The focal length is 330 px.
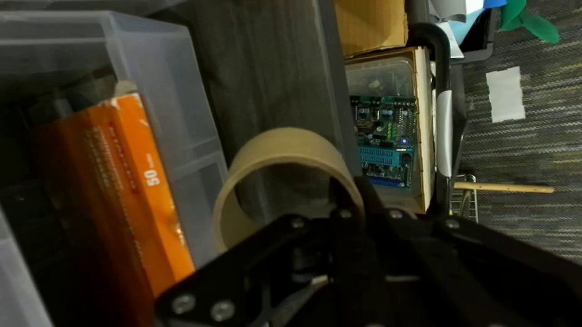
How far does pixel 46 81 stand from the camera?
10.23 inches

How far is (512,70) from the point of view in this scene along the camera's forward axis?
108.5cm

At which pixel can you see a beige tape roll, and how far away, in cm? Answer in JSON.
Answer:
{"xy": [286, 143], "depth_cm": 15.6}

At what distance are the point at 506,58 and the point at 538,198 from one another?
1.644ft

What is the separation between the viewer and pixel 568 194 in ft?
3.672

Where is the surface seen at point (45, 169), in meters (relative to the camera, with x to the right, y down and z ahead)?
(-0.246, 0.006, 0.334)

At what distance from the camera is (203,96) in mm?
215

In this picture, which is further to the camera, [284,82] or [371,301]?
[284,82]

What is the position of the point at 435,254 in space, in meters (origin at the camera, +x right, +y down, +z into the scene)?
(0.042, 0.026, 0.097)

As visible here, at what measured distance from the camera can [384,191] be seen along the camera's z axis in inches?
19.10

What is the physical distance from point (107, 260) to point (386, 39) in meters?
0.355

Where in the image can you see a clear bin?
(181,82)

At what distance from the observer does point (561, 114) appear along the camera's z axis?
1061mm

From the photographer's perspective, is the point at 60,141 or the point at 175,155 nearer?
the point at 175,155

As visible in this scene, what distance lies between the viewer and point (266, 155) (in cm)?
14.6

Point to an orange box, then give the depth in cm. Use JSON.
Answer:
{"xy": [152, 181], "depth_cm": 16.1}

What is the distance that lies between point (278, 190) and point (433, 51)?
297 millimetres

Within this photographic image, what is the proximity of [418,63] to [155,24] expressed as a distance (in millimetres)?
314

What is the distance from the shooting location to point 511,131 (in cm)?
114.3

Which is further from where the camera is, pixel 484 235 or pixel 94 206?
pixel 94 206
